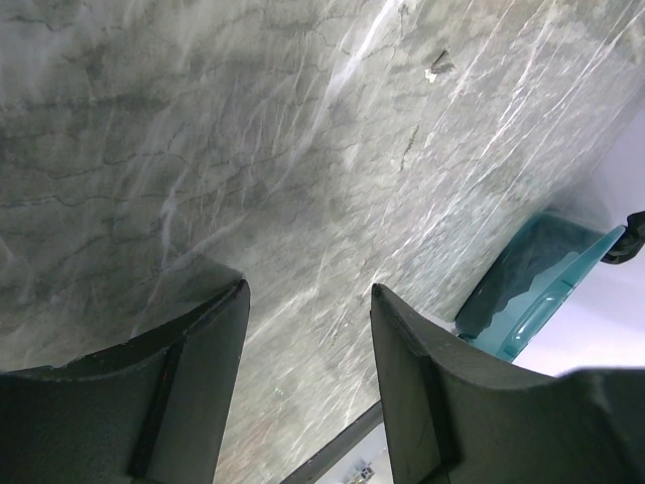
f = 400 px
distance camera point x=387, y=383 11.4 cm.
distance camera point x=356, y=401 41.9 cm.
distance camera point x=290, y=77 10.7 cm.
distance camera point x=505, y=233 42.7 cm.
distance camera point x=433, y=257 29.8 cm.
